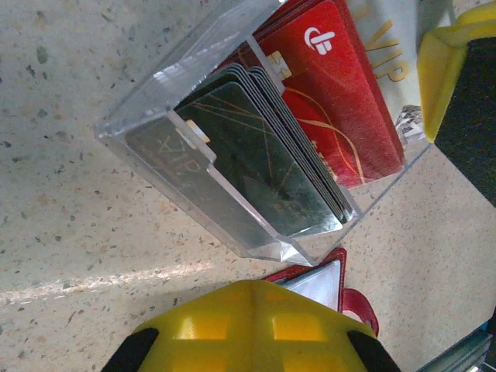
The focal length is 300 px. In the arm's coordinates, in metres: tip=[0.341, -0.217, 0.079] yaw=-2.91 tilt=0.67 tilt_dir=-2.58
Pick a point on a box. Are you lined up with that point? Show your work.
Box: pixel (155, 116)
Going straight down, the gripper lands at: (168, 225)
Offset right in the picture ~ -0.015 m
Offset up in the picture ~ 0.054 m
Picture right, in the arm's axes = (cos(yaw), sin(yaw)) = (cos(-2.91), sin(-2.91)) = (-0.973, -0.230)
Picture up, in the arm's axes = (-sin(yaw), cos(yaw)) = (0.230, -0.973)
Move = offset right * picture right + offset up * picture up = -0.015 * (-0.973, -0.230) + 0.054 * (0.230, -0.973) = (0.027, -0.049) m
Target = tip + move = (0.341, -0.217) + (0.027, -0.049) = (0.368, -0.266) m
Length of the move = sqrt(0.027**2 + (-0.049)**2) = 0.056 m
Lined up (within 0.02 m)? 0.056 >= 0.02, so no
